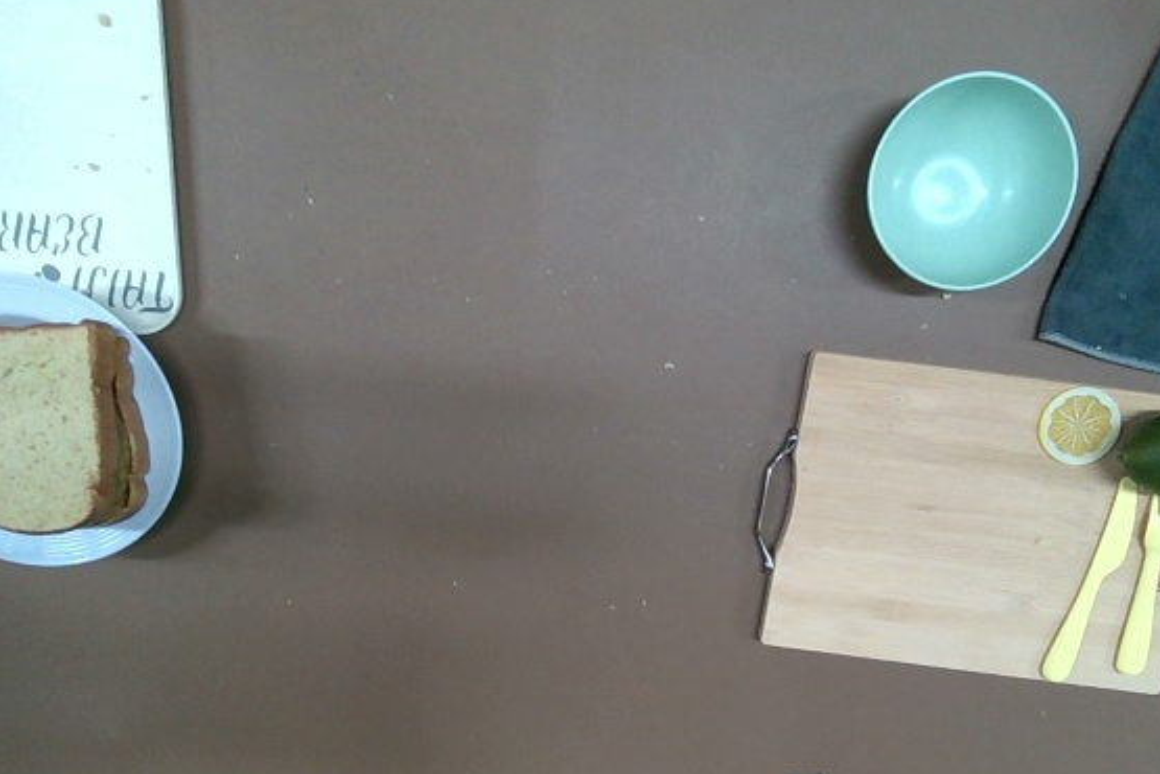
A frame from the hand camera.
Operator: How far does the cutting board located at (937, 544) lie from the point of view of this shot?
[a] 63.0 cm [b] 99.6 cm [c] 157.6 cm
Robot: [a] 63.0 cm
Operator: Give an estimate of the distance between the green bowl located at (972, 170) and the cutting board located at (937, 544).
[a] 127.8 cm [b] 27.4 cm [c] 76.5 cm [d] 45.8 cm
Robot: [b] 27.4 cm
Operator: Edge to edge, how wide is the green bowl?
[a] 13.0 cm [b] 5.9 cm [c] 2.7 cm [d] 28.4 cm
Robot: [a] 13.0 cm
